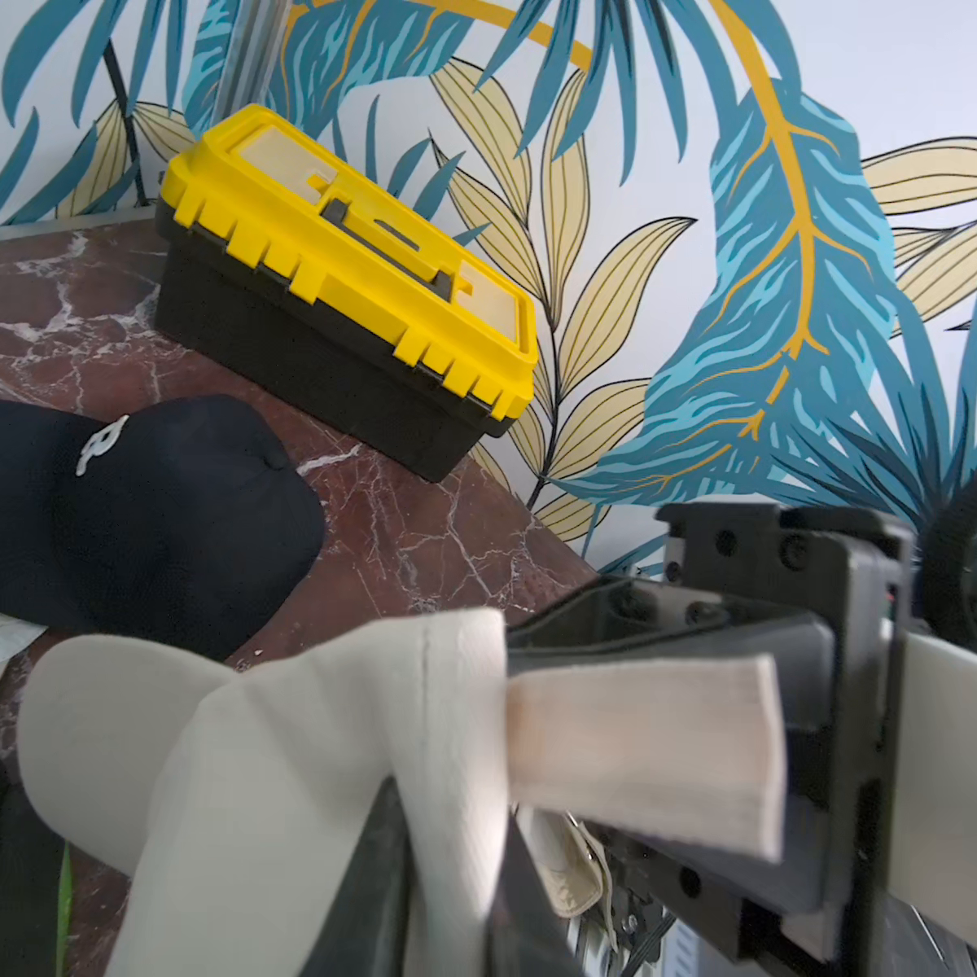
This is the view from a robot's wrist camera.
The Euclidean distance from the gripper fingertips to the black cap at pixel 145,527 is 28.1 cm.
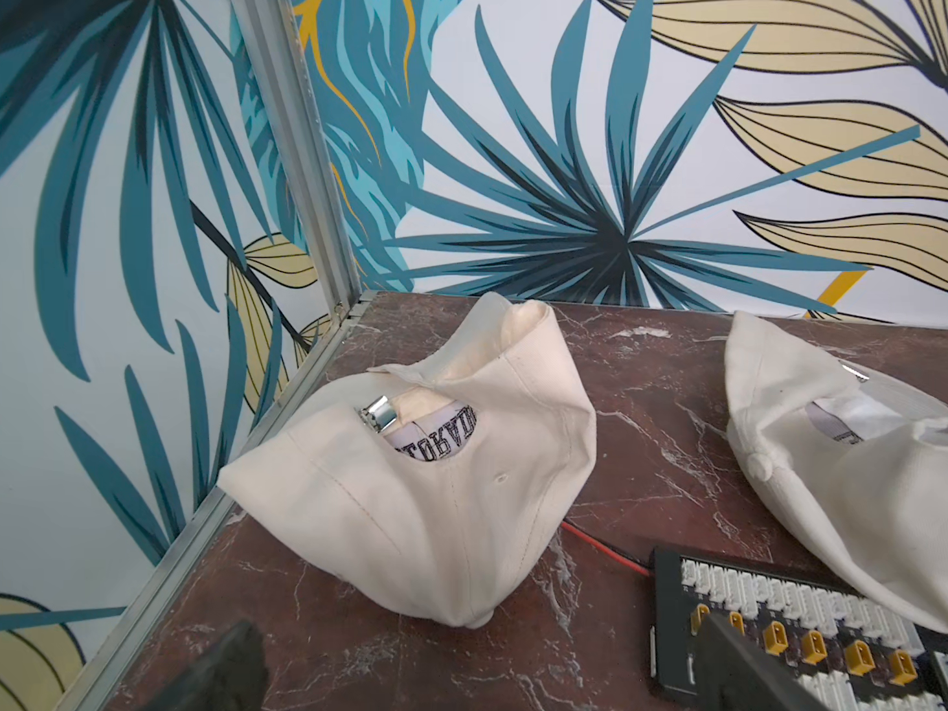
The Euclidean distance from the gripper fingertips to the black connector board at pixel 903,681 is 22.8 cm.
